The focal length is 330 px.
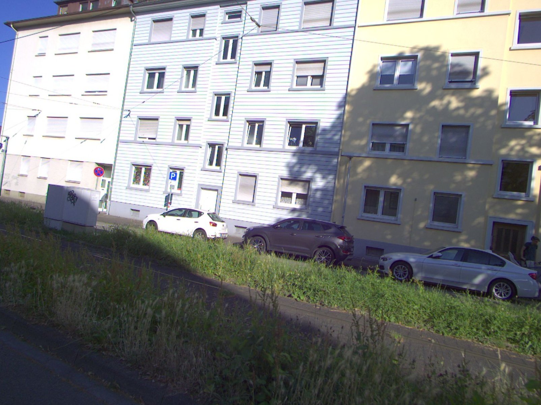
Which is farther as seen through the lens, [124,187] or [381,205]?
[124,187]

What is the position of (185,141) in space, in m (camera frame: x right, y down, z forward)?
(-5.15, -3.55, 20.20)

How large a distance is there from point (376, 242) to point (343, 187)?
2.95 meters

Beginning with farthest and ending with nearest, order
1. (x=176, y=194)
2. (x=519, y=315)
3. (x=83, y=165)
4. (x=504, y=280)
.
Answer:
(x=83, y=165)
(x=176, y=194)
(x=504, y=280)
(x=519, y=315)

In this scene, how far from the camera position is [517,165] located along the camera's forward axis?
15.7m

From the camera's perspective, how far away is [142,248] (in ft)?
28.0

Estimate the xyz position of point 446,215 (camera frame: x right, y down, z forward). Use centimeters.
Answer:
(778, 55, 1483)

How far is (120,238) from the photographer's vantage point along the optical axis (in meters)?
9.11

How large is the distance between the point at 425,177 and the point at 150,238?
12.0 metres

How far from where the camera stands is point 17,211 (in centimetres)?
1173

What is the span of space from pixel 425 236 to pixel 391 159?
12.1ft

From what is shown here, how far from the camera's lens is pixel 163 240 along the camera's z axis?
28.6ft

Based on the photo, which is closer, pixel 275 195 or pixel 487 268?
pixel 487 268

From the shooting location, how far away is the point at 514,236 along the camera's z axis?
14.0m

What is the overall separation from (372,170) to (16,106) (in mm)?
27566

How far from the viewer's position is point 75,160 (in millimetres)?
23276

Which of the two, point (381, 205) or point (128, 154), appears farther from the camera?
point (128, 154)

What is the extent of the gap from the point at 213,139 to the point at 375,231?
10274 millimetres

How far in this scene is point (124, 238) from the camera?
29.7 feet

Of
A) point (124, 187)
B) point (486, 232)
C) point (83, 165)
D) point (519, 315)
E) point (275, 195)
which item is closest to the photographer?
point (519, 315)

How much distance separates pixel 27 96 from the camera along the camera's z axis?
84.8ft

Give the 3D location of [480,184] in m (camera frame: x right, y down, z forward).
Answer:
(8.90, -0.72, 14.28)

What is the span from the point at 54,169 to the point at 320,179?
64.3 feet
